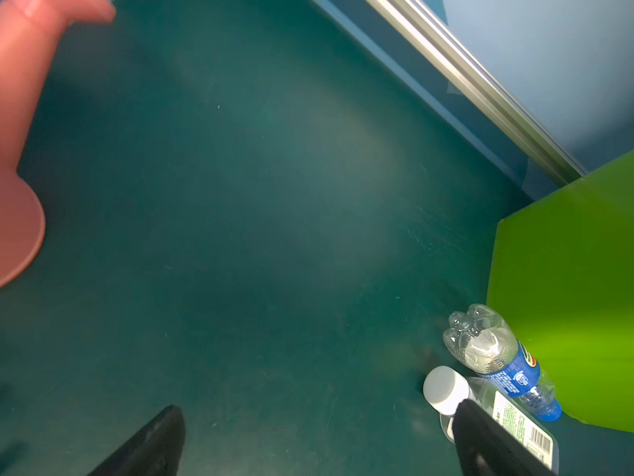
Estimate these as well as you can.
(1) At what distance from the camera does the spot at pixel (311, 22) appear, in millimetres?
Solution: 393 mm
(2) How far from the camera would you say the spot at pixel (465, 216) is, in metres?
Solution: 0.397 m
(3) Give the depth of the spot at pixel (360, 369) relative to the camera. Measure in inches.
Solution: 9.7 in
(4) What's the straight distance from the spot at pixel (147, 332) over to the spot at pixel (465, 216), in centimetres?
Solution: 41.1 cm
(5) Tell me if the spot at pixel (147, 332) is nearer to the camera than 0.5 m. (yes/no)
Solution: yes
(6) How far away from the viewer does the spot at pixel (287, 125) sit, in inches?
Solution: 12.2 in
